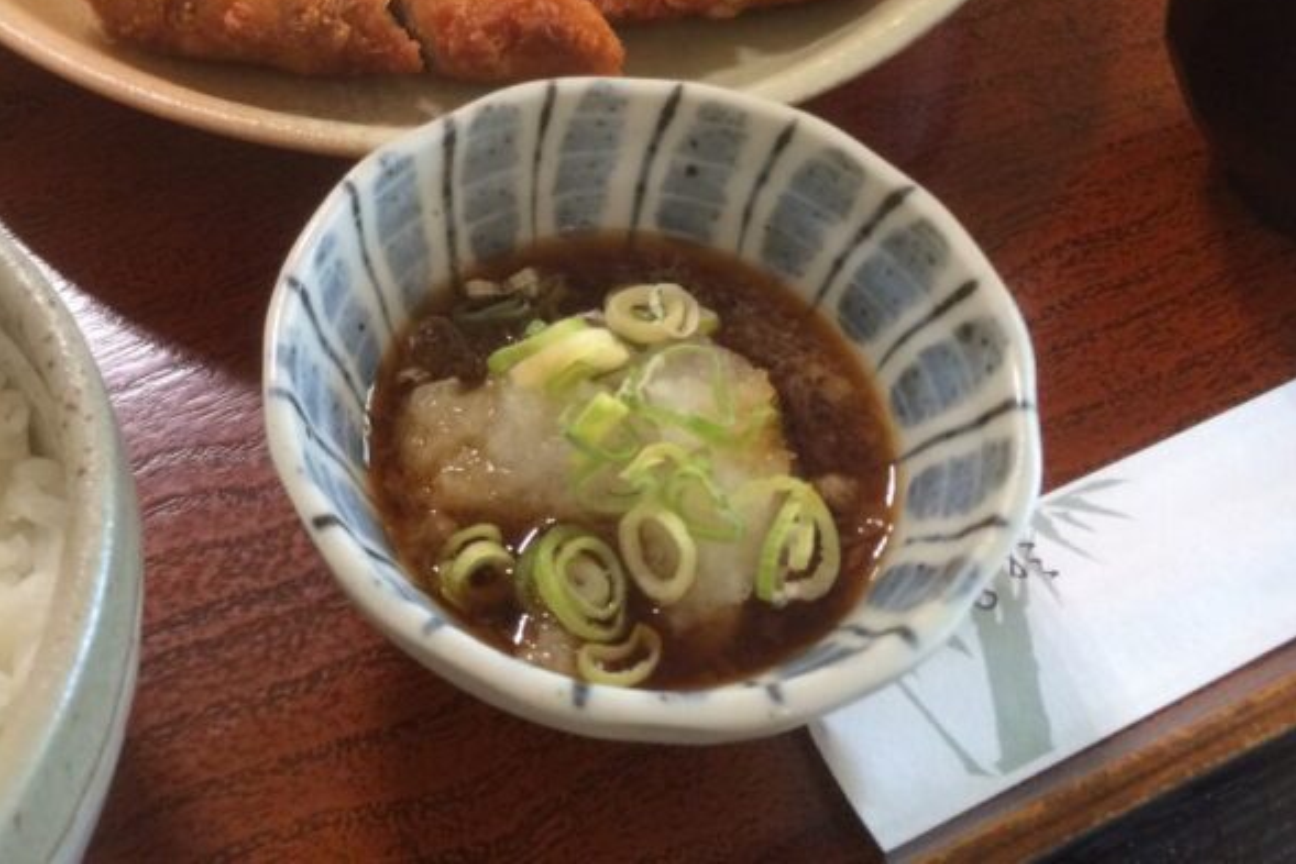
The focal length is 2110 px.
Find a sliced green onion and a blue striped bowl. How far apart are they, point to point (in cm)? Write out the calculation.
Sliced green onion: at (575, 581), depth: about 29.1 cm
Blue striped bowl: at (714, 205), depth: about 32.0 cm
Offset across the image: about 5.6 cm
Depth offset = 32.0 - 29.1 = 2.9 cm
Straight-line distance = sqrt(offset across the image^2 + depth offset^2) = sqrt(5.6^2 + 2.9^2) = 6.3 cm
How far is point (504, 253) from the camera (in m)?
0.327
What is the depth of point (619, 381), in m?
0.301
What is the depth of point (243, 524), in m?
0.335
